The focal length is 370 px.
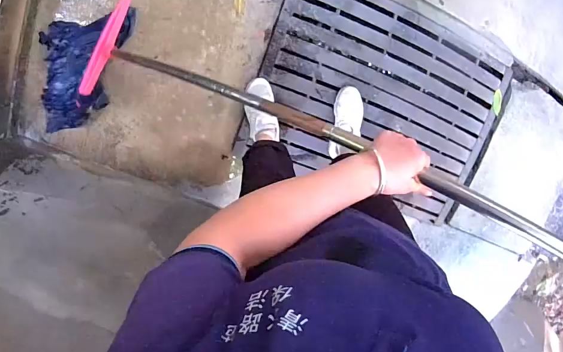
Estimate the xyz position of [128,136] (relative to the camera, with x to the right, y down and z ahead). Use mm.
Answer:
(-545, -144, 1246)

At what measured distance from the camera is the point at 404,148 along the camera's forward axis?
0.479 meters

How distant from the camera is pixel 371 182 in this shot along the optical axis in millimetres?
456

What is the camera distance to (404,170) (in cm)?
47.4

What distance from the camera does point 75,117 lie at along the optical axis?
1.185m

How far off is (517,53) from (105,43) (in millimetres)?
1455

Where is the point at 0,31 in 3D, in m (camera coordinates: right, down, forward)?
(-0.888, -0.476, 0.873)

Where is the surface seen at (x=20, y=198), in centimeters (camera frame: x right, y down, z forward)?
(-78.1, 7.6, 91.8)

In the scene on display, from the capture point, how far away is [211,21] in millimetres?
1120

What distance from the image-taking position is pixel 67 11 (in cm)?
105.0

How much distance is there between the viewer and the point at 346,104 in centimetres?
116.9

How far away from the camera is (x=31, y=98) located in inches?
45.41

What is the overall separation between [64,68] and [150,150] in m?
0.436

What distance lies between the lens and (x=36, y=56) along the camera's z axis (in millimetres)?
1078
